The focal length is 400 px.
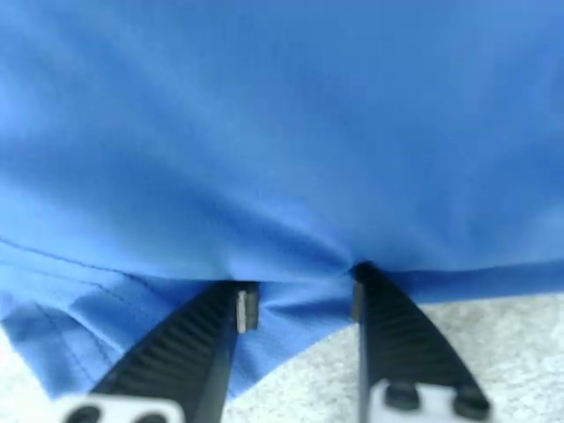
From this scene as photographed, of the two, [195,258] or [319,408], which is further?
[319,408]

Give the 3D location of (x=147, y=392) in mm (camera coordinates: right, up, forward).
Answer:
(-25, -37, 80)

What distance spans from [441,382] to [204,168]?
0.231 feet

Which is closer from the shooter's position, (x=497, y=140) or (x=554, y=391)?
(x=497, y=140)

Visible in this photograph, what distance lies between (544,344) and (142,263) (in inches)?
6.13

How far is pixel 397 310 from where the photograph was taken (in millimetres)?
99

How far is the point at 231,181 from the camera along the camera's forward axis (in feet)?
0.338

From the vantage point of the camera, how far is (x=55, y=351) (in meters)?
0.126

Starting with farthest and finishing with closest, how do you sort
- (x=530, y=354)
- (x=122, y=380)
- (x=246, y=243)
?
1. (x=530, y=354)
2. (x=246, y=243)
3. (x=122, y=380)

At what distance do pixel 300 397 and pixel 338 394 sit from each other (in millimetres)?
15

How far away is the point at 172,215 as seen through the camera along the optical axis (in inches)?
4.22

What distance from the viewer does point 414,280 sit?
0.122 meters

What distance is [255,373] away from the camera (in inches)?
5.36

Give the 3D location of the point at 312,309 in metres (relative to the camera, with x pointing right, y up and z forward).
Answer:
(0.012, -0.031, 0.123)

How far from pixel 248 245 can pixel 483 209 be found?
64 mm

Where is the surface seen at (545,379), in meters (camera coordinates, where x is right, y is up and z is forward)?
(0.119, -0.075, 0.175)

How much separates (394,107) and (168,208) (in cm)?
6.2

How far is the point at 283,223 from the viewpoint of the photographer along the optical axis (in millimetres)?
110

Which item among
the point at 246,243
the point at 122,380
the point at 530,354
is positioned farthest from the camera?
the point at 530,354

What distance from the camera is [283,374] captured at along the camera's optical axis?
15.5cm

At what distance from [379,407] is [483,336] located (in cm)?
9.7

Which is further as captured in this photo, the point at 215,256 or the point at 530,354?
the point at 530,354

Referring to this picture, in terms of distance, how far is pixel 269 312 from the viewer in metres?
0.126
